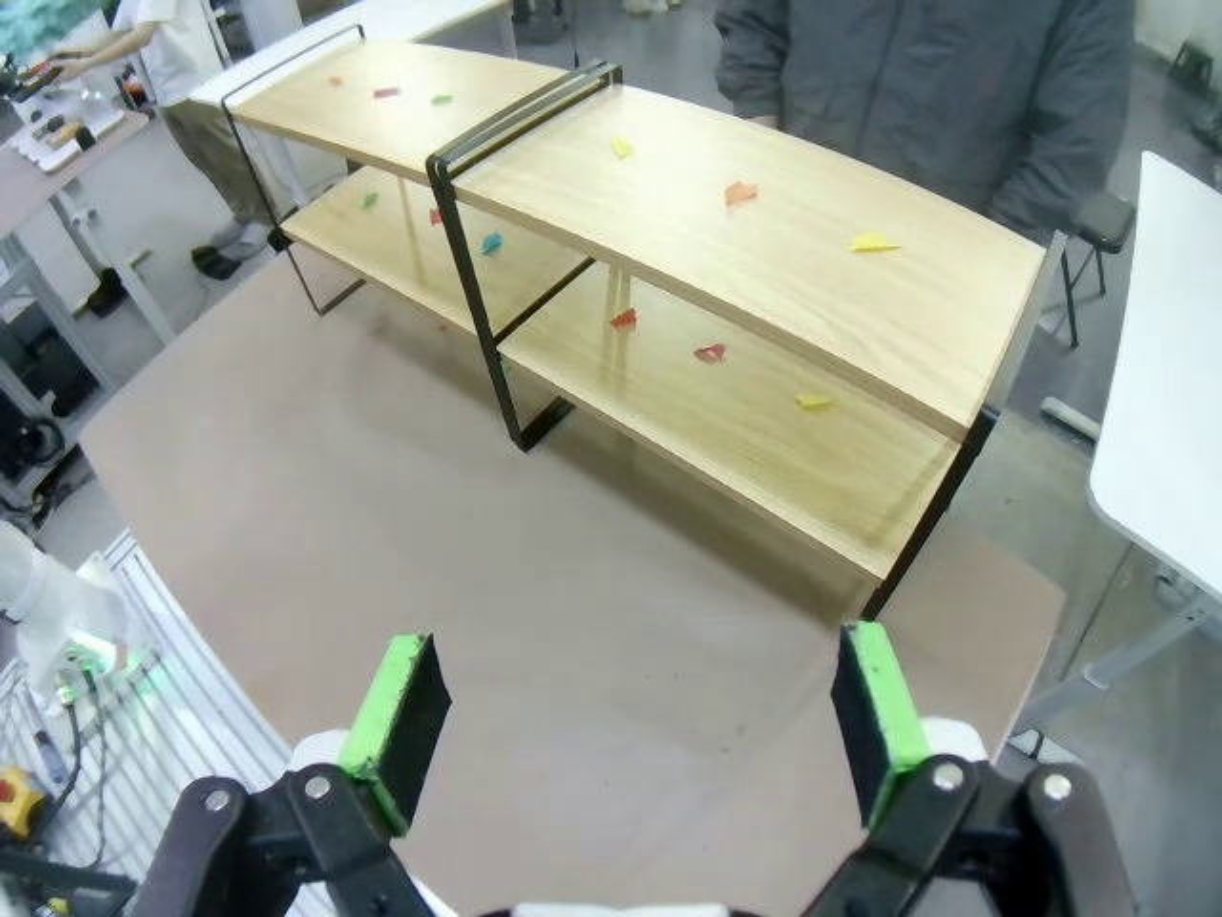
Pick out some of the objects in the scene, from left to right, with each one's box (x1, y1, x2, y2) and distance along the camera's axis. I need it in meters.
- orange paper piece: [724, 181, 758, 208]; 0.440 m
- yellow paper piece: [852, 233, 899, 252]; 0.405 m
- white table: [1016, 153, 1222, 734]; 0.668 m
- black stool: [1062, 191, 1136, 348]; 1.601 m

